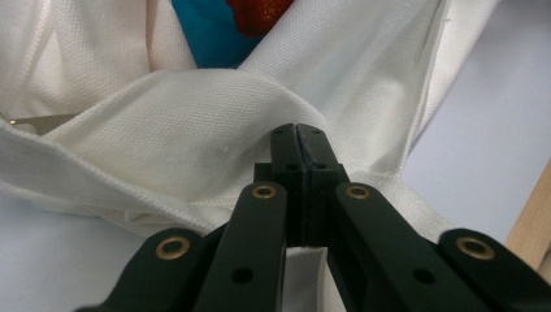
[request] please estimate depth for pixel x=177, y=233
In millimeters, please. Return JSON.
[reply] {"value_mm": 65}
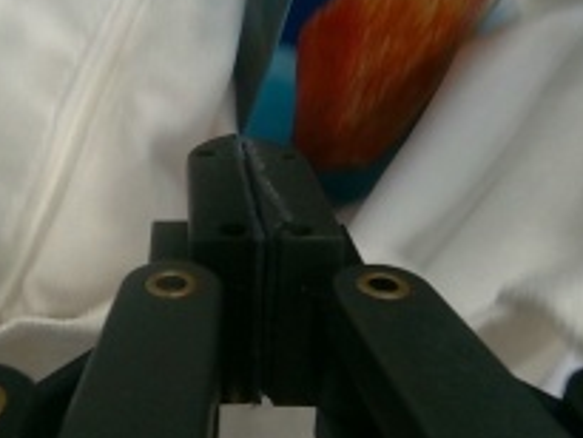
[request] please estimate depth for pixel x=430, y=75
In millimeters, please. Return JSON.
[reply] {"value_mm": 181}
